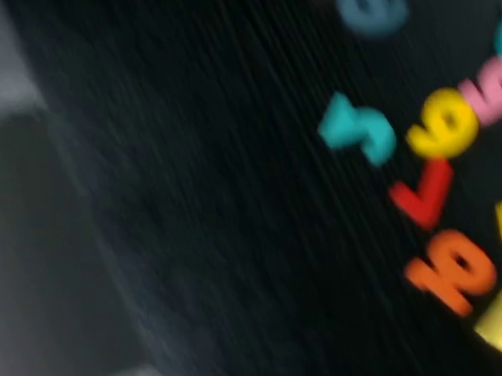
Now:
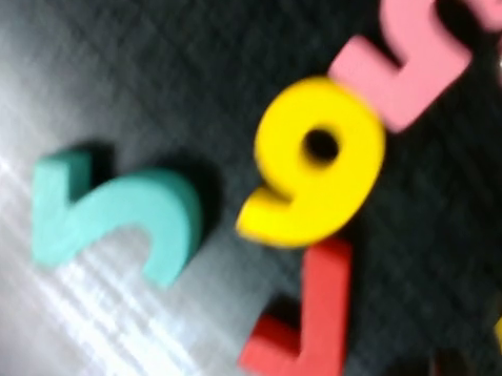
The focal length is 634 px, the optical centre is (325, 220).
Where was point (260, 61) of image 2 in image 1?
[431, 85]
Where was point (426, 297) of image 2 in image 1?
[472, 197]
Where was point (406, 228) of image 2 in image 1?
[471, 165]
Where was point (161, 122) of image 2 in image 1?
[385, 98]
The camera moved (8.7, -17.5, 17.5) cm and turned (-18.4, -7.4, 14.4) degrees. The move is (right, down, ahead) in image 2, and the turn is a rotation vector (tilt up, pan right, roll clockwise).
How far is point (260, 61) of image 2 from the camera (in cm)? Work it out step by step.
In image 1: (431, 85)
Lens distortion: small
Without the rotation = (431, 85) rotated by (18.4, 7.4, -14.4) degrees = (467, -198)
Shift in y = -198 - 61 = -259 px
Pixels from centre = -198 - 220 = -418 px
Depth = (focal length * move down - pixels from centre * move ahead) / shift = (634 * (-17.5) - (-418) * 17.5) / (-259) = (-11095 - (-7315)) / (-259) = -3780 / (-259) = 14.6 cm
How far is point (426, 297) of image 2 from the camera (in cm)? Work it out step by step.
In image 1: (472, 197)
Lens distortion: small
Without the rotation = (472, 197) rotated by (18.4, 7.4, -14.4) degrees = (537, -73)
Shift in y = -73 - 297 = -370 px
Pixels from centre = -73 - 220 = -293 px
Depth = (focal length * move down - pixels from centre * move ahead) / shift = (634 * (-17.5) - (-293) * 17.5) / (-370) = (-11095 - (-5127.5)) / (-370) = -5967.5 / (-370) = 16.1 cm
